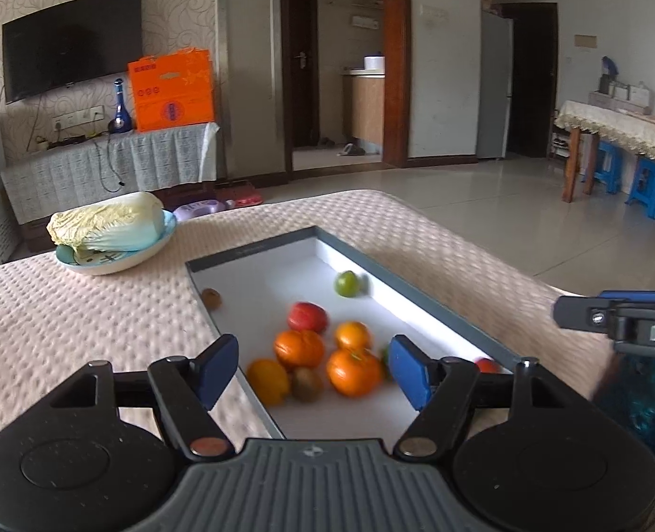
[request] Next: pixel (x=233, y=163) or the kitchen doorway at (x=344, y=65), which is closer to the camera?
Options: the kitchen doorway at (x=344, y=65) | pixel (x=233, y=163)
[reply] pixel (x=233, y=163)
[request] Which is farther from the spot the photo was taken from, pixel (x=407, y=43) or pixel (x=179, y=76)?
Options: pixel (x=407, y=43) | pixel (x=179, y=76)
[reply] pixel (x=407, y=43)
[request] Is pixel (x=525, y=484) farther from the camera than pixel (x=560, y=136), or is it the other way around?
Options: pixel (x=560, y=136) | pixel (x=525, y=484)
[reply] pixel (x=560, y=136)
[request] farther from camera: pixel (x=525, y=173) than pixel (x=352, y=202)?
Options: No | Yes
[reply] Yes
